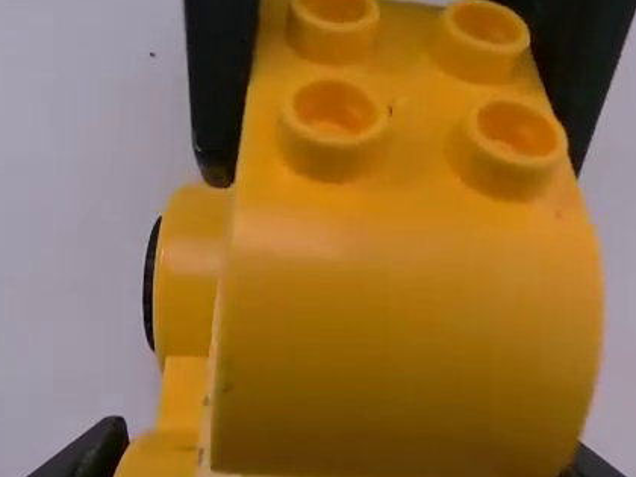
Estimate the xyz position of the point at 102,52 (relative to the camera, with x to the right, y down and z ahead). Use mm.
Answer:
(-64, -55, 175)

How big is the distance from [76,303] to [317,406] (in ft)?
0.308

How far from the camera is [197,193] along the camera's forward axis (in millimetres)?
104

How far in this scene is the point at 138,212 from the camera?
144mm

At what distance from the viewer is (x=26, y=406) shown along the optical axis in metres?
0.115

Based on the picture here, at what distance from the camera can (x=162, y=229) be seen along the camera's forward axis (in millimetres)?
97

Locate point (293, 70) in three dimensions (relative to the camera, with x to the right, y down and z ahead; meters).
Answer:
(-0.003, -0.017, 0.061)

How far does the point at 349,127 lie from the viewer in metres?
0.055

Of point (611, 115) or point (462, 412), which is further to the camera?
point (611, 115)

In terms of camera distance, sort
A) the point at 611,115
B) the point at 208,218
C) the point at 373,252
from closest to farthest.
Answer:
the point at 373,252
the point at 208,218
the point at 611,115

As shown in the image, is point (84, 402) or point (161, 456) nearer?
point (161, 456)

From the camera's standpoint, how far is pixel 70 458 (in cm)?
7.8

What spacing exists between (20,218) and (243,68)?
0.332 ft

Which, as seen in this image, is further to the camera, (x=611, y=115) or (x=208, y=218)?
(x=611, y=115)

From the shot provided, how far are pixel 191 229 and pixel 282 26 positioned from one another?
0.138 feet

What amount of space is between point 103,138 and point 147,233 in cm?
3.3

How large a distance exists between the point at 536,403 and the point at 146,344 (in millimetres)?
93

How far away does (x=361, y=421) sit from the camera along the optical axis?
0.169ft

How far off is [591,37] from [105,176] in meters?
0.120

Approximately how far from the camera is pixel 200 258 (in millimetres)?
95

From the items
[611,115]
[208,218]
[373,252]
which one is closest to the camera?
[373,252]

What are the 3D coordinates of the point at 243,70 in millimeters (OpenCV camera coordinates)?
(-8, -17, 60)

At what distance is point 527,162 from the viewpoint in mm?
51
